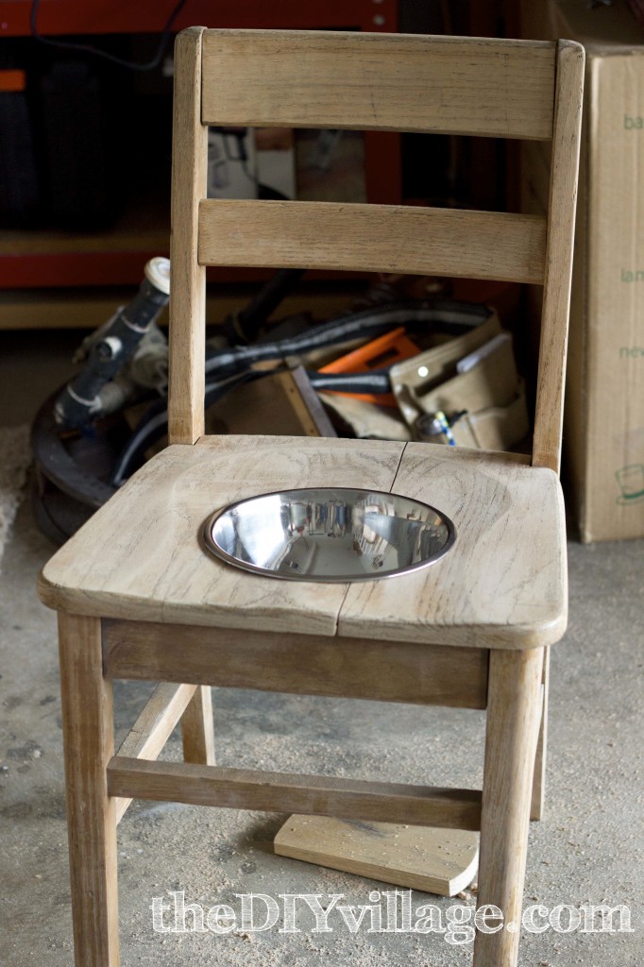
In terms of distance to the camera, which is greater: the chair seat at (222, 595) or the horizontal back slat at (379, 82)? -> That would be the horizontal back slat.
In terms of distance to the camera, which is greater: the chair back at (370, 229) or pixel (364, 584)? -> That would be the chair back at (370, 229).
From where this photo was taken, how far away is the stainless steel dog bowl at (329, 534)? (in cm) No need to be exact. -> It's 140 centimeters away.
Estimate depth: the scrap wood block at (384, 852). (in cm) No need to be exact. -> Depth: 159 centimeters.
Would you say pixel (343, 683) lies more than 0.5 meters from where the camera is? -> Yes.
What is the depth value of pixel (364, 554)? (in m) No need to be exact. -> Its depth is about 1.39 meters.
